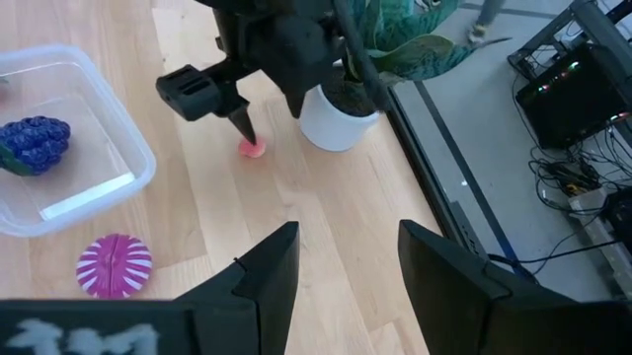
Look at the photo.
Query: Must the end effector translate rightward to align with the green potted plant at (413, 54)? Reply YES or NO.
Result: YES
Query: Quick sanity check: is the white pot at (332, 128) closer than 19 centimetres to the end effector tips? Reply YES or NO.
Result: NO
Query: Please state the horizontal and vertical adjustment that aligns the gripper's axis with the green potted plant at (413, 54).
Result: 6.6 centimetres to the right and 6.0 centimetres up
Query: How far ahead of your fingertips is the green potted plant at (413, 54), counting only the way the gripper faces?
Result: 18.1 centimetres
